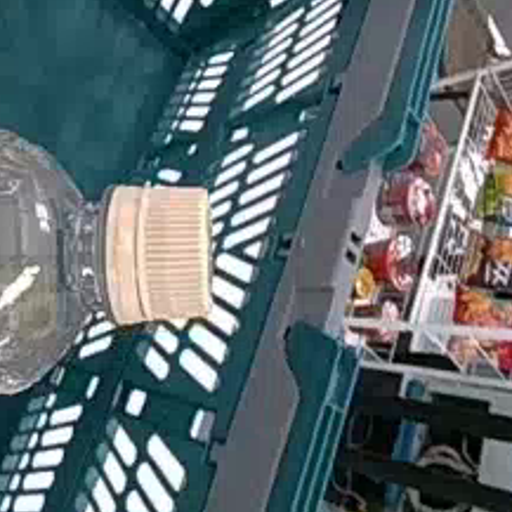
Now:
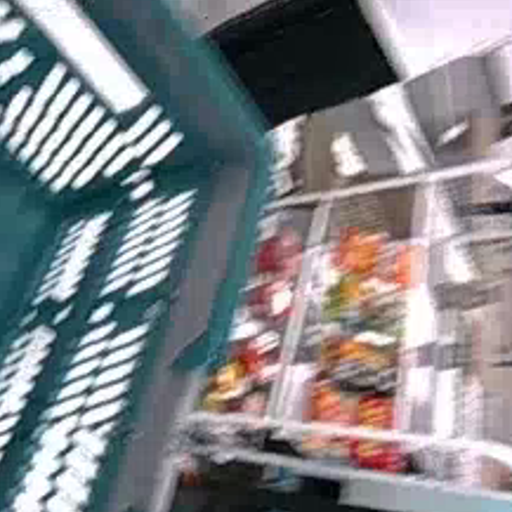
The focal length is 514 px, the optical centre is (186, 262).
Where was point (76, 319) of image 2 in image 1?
[207, 151]
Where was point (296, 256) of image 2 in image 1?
[438, 152]
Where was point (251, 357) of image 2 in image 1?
[383, 263]
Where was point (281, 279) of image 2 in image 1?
[422, 177]
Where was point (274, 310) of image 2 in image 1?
[415, 209]
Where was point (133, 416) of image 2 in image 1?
[287, 227]
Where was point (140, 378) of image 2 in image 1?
[294, 186]
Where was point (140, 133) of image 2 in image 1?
out of view
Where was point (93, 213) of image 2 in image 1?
[217, 47]
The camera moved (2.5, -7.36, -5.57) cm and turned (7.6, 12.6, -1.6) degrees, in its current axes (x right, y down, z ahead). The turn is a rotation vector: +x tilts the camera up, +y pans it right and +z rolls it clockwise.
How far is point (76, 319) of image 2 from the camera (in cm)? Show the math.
Match in image 1: (207, 151)
Lens distortion: small
With the camera's turn undone = (207, 151) rotated by (-7.6, -12.6, 1.6) degrees = (96, 219)
Parallax in y = 219 - 319 = -100 px
Pixels from centre = 219 - 262 = -43 px
Depth = (focal length * move down - pixels from centre * move ahead) / parallax = (514 * (-7.36) - (-43) * (-5.57)) / (-100) = (-3783.04 - 239.51) / (-100) = -4022.55 / (-100) = 40.2 cm
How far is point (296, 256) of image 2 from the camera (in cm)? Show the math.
Match in image 1: (438, 152)
Lens distortion: small
With the camera's turn undone = (438, 152) rotated by (-7.6, -12.6, 1.6) degrees = (308, 232)
Parallax in y = 232 - 256 = -24 px
Pixels from centre = 232 - 262 = -30 px
Depth = (focal length * move down - pixels from centre * move ahead) / parallax = (514 * (-7.36) - (-30) * (-5.57)) / (-24) = (-3783.04 - 167.1) / (-24) = -3950.14 / (-24) = 164.6 cm
